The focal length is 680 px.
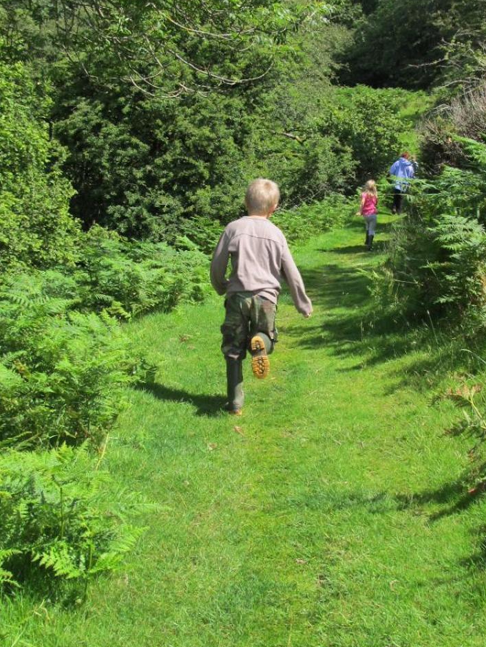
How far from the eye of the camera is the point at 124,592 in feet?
12.9

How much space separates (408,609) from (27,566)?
6.65 ft

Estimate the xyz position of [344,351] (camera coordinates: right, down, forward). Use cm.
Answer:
(121, 31, 805)

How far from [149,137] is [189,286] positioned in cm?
615

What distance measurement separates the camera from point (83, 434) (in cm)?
552

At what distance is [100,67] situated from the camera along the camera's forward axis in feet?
34.3

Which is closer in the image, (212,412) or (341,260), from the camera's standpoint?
(212,412)

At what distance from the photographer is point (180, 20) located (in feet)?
31.2

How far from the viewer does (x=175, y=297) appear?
10859 mm

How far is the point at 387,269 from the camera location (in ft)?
29.1

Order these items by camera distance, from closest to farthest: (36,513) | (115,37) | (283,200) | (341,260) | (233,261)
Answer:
(36,513)
(233,261)
(115,37)
(341,260)
(283,200)

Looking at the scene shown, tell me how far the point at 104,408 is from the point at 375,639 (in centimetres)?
273

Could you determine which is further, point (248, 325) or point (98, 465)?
point (248, 325)

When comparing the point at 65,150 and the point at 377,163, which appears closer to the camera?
the point at 65,150

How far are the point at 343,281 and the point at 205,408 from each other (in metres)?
6.23

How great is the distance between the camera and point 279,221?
58.7ft

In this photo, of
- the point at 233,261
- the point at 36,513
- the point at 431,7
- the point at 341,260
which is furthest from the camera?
the point at 431,7

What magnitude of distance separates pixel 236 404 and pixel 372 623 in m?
3.16

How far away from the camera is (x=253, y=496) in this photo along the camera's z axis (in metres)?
5.01

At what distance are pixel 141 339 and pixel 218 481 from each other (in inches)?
140

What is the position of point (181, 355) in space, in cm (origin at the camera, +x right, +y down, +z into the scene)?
(-75, 37, 852)

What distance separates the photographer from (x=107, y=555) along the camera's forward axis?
3.81m

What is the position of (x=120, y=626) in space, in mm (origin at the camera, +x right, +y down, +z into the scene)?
(-620, 1532, 3687)
